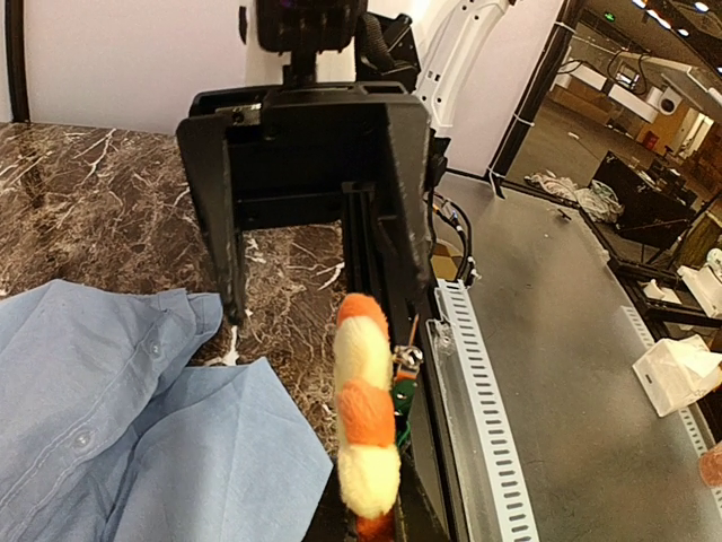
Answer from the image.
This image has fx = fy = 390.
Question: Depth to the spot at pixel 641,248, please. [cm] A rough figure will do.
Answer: 292

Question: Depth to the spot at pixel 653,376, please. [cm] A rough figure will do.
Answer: 41

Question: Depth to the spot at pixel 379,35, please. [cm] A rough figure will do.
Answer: 23

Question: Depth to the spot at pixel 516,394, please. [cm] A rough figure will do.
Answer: 37

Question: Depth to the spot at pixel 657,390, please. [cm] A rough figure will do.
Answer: 40

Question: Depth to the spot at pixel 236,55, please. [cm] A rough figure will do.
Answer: 58

